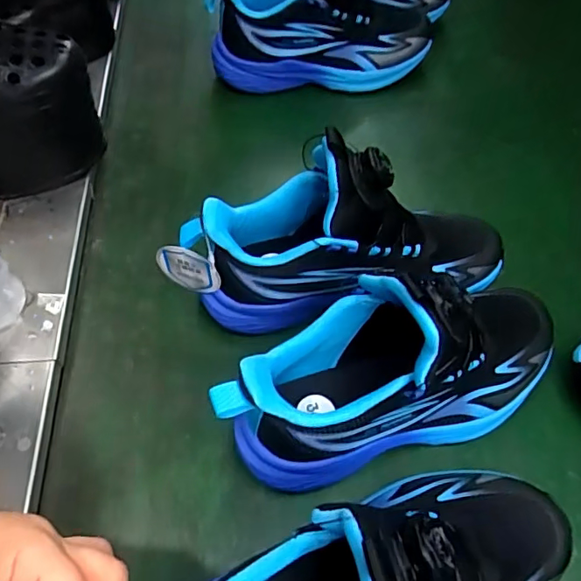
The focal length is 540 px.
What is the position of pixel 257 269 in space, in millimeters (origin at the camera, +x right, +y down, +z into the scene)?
(-22, -14, 363)

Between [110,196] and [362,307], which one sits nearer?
[362,307]

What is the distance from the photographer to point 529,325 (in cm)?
37.4

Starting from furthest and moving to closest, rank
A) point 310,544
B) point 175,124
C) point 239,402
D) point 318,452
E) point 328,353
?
point 175,124 > point 328,353 > point 318,452 > point 239,402 > point 310,544

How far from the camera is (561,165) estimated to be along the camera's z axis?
52.7 cm

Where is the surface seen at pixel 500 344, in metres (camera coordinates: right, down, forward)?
(0.140, 0.036, 0.361)

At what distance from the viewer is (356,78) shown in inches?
22.64

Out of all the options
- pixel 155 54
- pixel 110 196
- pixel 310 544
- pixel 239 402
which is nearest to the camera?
pixel 310 544

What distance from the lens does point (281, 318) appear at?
1.327 ft

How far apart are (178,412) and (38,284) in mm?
157

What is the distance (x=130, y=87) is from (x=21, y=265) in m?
0.260

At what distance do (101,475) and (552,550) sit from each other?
0.278m

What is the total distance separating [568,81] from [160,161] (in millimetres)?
425

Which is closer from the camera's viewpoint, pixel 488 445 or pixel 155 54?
pixel 488 445

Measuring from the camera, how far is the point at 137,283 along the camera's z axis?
1.474 feet

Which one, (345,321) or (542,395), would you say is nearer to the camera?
(345,321)

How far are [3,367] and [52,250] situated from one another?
105 mm

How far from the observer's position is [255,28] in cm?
53.3

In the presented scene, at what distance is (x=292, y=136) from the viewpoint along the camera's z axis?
20.75 inches

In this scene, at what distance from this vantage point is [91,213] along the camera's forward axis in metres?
0.493

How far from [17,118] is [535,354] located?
1.413ft

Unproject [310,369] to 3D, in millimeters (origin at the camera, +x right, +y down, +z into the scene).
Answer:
(13, 54, 368)

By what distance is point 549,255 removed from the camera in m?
0.494
